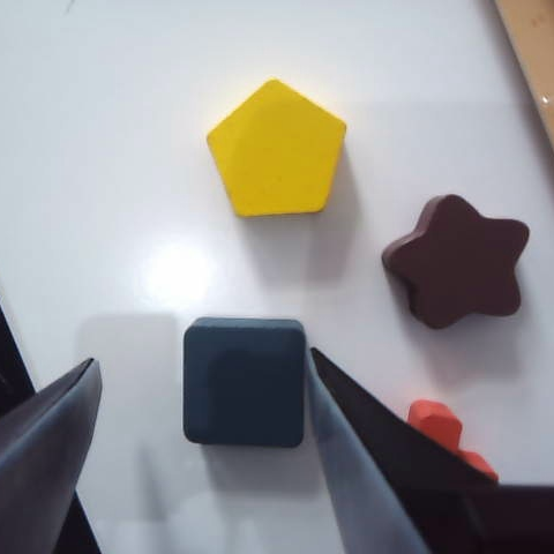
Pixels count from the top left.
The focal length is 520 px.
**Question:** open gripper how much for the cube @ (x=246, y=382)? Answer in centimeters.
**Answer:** Just about 3.2 centimeters.

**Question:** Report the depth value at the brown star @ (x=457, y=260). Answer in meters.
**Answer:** Depth: 0.131 meters.

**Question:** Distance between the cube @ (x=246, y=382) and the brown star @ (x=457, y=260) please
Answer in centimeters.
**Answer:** Straight line: 6.2 centimeters.

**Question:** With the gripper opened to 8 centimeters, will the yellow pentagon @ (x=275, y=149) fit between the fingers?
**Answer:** Yes

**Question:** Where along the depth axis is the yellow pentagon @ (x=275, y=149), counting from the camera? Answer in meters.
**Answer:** Looks like 0.133 meters.

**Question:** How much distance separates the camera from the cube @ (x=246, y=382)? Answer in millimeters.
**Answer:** It's roughly 139 millimeters from the lens.

